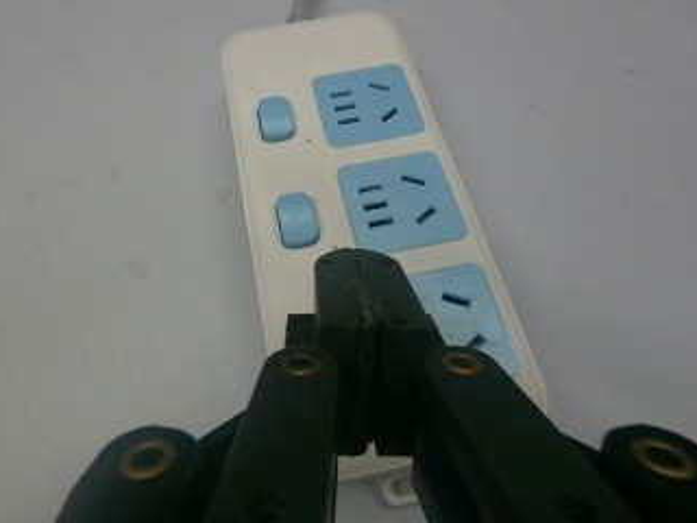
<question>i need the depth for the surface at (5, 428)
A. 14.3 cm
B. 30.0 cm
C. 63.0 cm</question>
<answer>A. 14.3 cm</answer>
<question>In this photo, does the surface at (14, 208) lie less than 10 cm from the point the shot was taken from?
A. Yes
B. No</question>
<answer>B. No</answer>
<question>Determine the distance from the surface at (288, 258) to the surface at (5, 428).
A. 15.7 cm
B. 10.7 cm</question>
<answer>B. 10.7 cm</answer>
